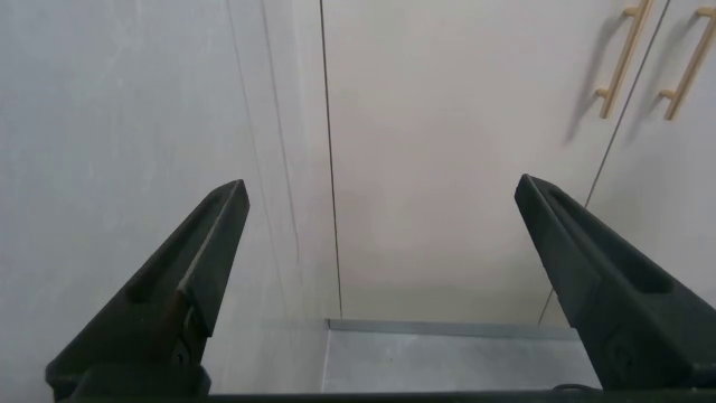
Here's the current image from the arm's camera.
[request] Is the distance from the camera to the point at <510, 311> smaller than the distance from the camera to the tiled wall @ <134, 112>?
[reply] no
[request] What is the distance between the camera and the point at <150, 68>? (in cm) A rough figure will do. Leave out the unit.
[reply] 18
[request] What's the depth to the point at <134, 48>? (in cm) A rough figure will do. Leave out the unit.
[reply] 16
[request] What is the depth value of the point at <465, 268>? (in cm) A rough figure will do. Leave out the unit.
[reply] 66
[request] For this photo, is the point at <648, 24> or the point at <499, 269> closer to the camera?
[reply] point at <648, 24>
